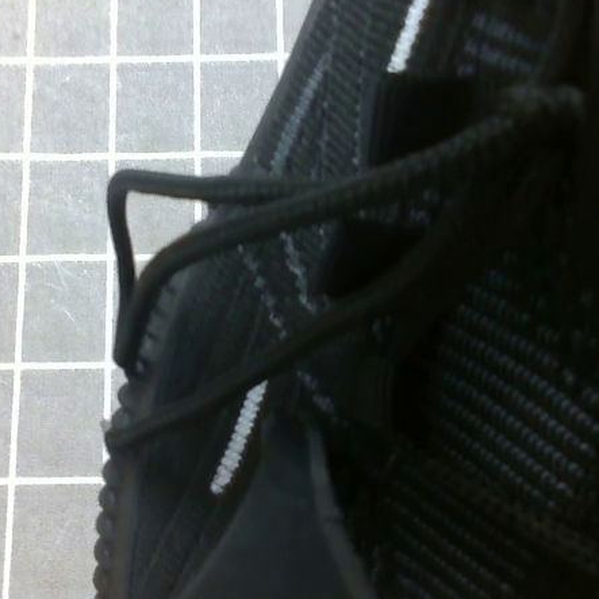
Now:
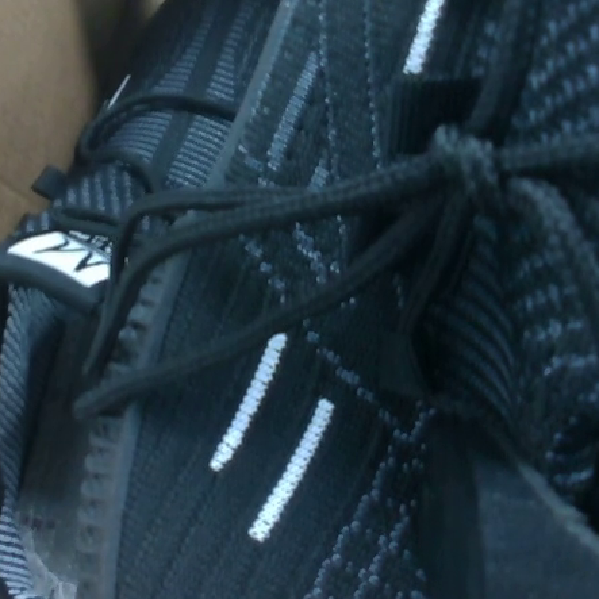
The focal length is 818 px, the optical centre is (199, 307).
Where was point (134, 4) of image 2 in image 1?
out of view
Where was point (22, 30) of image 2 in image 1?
out of view
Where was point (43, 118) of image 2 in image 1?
out of view
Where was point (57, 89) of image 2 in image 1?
out of view
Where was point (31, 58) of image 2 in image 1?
out of view
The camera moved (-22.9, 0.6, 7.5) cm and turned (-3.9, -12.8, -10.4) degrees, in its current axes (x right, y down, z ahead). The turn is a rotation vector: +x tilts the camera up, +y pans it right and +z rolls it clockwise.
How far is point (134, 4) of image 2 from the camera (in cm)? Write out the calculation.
Same point in image 1: out of view, so can't triangulate
Depth by eye ≈ 35.5 cm
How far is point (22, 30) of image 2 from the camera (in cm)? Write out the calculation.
Same point in image 1: out of view, so can't triangulate
Depth by eye ≈ 28.3 cm
